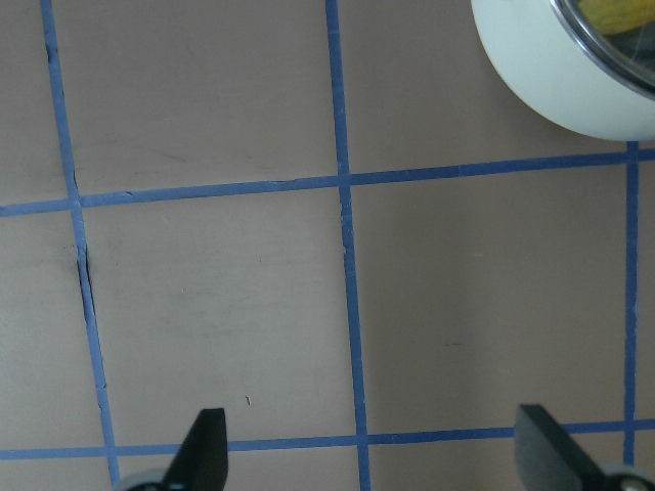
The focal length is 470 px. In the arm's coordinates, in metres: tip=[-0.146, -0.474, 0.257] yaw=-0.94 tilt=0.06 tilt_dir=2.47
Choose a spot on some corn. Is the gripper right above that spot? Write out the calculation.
Corn: at (608, 15)
Spot straight below the gripper: (361, 276)
Gap right in the picture ≈ 0.166 m
Gap up in the picture ≈ 0.191 m
Picture right, in the arm's axes = (cos(yaw), sin(yaw)) = (cos(-0.94), sin(-0.94)) = (0.590, -0.808)
Picture up, in the arm's axes = (-sin(yaw), cos(yaw)) = (0.808, 0.590)
Move = gap right × picture right + gap up × picture up = 0.166 × (0.590, -0.808) + 0.191 × (0.808, 0.590) = (0.252, -0.021) m
Target = tip + move = (-0.146, -0.474) + (0.252, -0.021) = (0.106, -0.495) m
Length of the move = √(0.252² + (-0.021)²) = 0.253 m
Lined up (within 0.02 m)? 0.253 ≥ 0.02, so no
